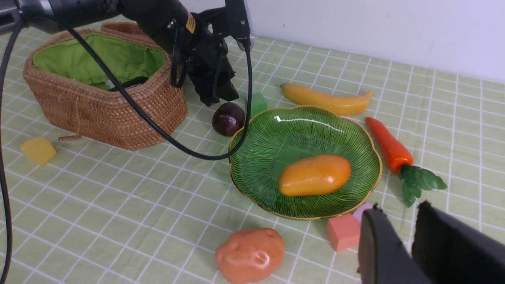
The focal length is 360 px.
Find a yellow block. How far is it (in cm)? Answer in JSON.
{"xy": [38, 150], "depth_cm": 62.5}
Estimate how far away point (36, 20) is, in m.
0.362
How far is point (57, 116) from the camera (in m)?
0.668
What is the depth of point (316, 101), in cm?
69.8
